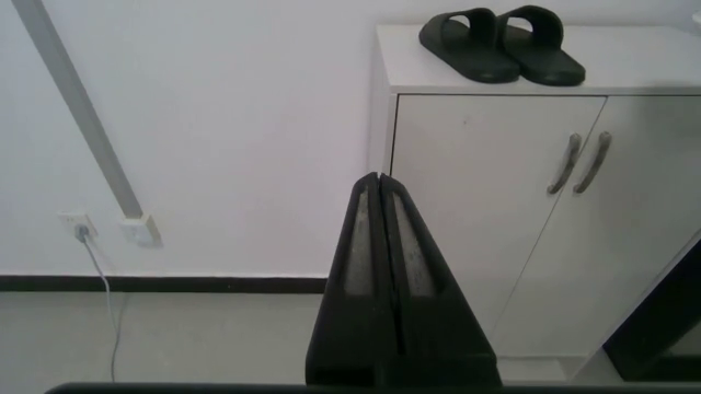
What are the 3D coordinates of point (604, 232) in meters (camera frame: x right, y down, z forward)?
(0.383, 0.048, 0.522)

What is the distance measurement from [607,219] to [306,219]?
0.575m

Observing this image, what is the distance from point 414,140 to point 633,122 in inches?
10.16

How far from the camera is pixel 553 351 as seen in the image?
29.96 inches

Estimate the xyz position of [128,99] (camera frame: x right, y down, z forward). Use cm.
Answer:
(-40.0, -18.6, 64.9)

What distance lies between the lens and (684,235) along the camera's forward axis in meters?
0.535

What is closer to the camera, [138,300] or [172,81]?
[172,81]

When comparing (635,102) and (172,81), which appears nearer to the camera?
(635,102)

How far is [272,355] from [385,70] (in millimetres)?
748

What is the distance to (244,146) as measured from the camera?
714 millimetres

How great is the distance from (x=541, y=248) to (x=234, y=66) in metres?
0.586

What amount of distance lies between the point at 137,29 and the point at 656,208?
840mm

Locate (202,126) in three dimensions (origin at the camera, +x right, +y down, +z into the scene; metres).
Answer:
(-0.279, -0.143, 0.685)

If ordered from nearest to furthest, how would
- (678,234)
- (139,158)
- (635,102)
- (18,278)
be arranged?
(635,102) → (678,234) → (139,158) → (18,278)

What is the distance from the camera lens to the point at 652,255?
0.560 meters

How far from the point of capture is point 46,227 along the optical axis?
33.14 inches

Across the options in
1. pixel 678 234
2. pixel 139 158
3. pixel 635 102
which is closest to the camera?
pixel 635 102

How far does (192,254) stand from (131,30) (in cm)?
52.9

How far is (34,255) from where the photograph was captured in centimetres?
90.3

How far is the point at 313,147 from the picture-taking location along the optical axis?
717 millimetres

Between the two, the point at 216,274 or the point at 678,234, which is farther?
the point at 216,274

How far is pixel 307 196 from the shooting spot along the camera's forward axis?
2.600 ft

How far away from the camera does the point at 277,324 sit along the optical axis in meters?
0.933
